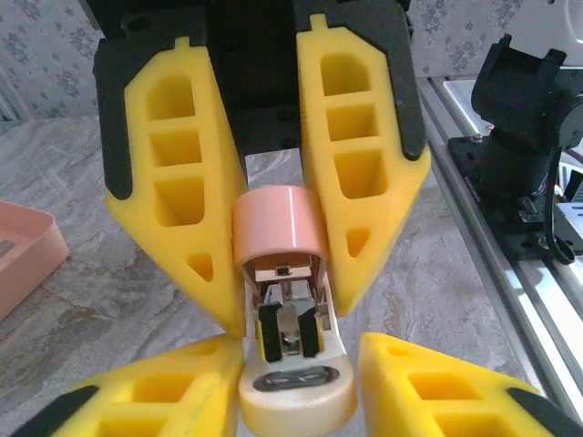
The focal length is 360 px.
- the stapler at (278, 222) / point (132, 36) distance: 2.3 inches
- camera depth of the stapler at (278, 222): 2.9 inches
- measured depth of the thin metal rail at (291, 333): 3.2 inches
- camera-nearest of point (125, 212) and point (241, 20): point (125, 212)
- point (518, 337) range from camera: 10.7 inches
- point (103, 349)–the thin metal rail at (291, 333) distance: 10.5 inches
- camera-to-point (488, 146) distance: 14.2 inches
